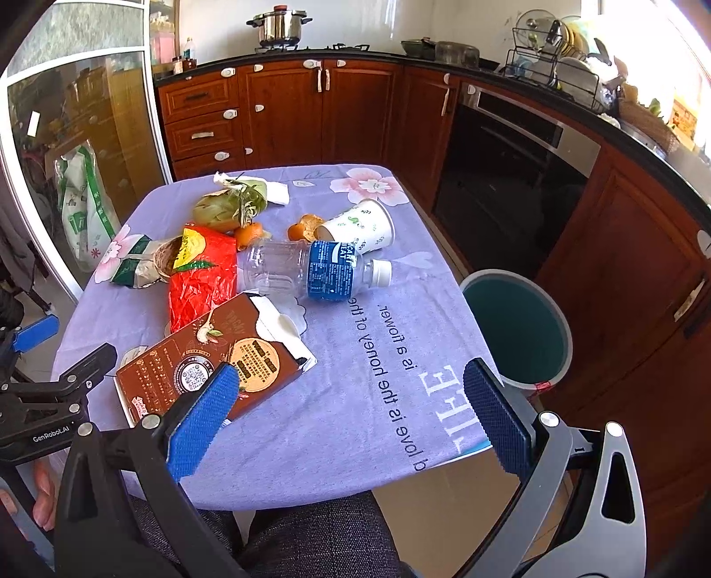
the spot at 459,189 distance to camera: 922mm
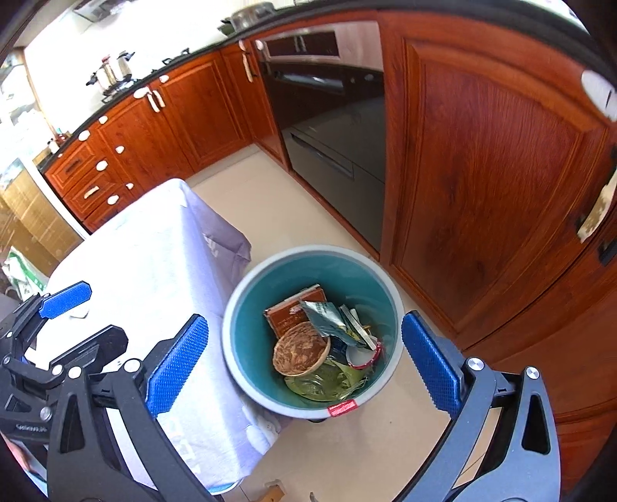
the spot at 312,235 distance to camera: 918mm
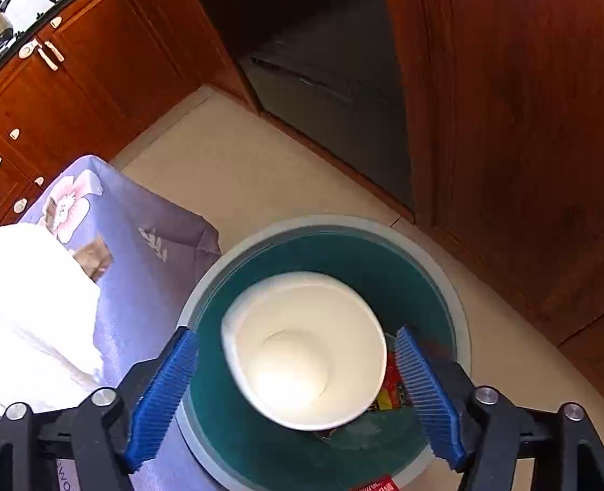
the spot at 332,179 distance to camera: 848mm
